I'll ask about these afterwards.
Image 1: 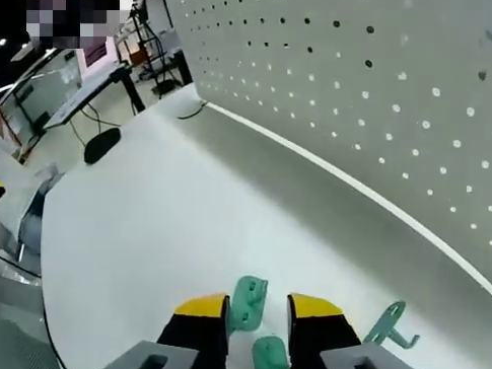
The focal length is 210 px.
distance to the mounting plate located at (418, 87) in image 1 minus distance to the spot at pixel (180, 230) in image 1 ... -0.120 m
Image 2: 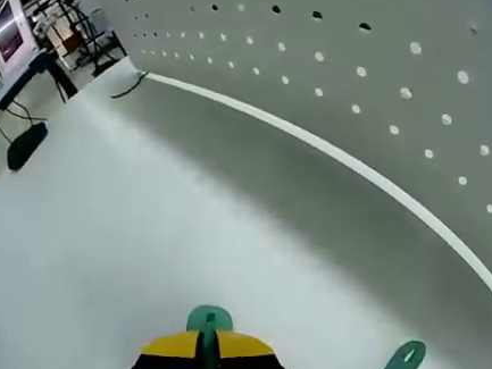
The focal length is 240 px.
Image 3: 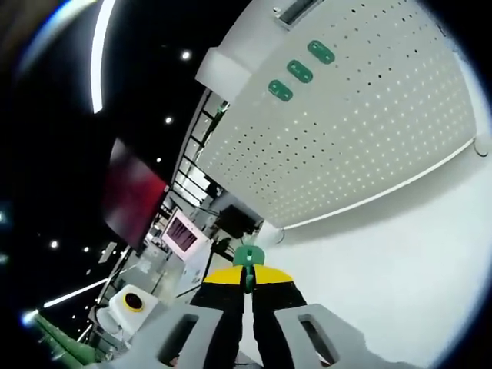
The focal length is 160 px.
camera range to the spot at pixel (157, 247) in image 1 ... 0.204 m
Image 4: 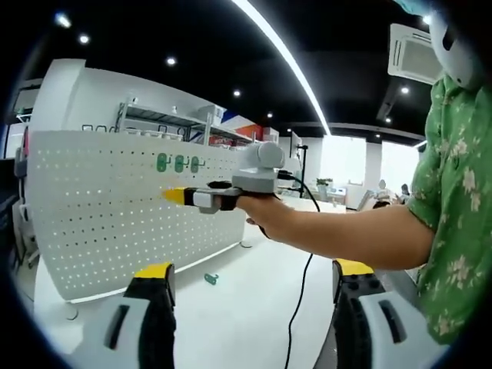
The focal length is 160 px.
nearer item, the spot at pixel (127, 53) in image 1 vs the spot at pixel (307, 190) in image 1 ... the spot at pixel (307, 190) in image 1
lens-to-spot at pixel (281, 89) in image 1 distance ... 0.202 m
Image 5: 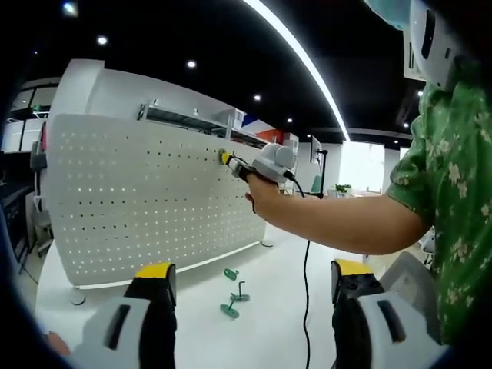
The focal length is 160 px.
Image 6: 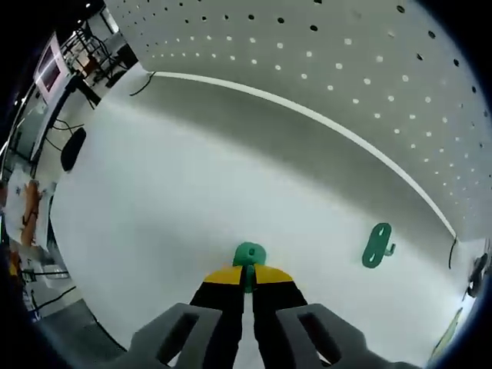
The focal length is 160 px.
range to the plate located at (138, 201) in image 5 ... 0.282 m
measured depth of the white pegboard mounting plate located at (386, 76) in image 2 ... 0.098 m
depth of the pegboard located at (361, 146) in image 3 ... 0.241 m
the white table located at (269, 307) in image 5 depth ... 0.289 m
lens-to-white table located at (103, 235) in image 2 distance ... 0.163 m
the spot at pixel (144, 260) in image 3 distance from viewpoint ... 4.877 m
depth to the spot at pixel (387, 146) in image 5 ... 3.973 m
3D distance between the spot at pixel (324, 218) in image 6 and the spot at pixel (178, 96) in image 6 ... 0.232 m
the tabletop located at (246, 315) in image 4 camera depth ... 0.283 m
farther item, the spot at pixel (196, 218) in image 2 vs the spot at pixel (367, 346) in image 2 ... the spot at pixel (196, 218) in image 2
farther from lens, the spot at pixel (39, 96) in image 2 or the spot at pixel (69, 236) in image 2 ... the spot at pixel (39, 96) in image 2
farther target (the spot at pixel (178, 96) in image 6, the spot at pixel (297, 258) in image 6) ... the spot at pixel (178, 96) in image 6
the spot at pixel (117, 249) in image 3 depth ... 4.372 m
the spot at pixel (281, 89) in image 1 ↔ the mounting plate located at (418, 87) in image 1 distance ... 0.136 m
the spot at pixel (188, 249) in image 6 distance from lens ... 0.134 m
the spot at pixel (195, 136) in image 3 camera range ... 4.409 m
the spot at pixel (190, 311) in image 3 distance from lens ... 0.050 m
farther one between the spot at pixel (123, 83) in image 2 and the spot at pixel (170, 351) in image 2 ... the spot at pixel (123, 83) in image 2
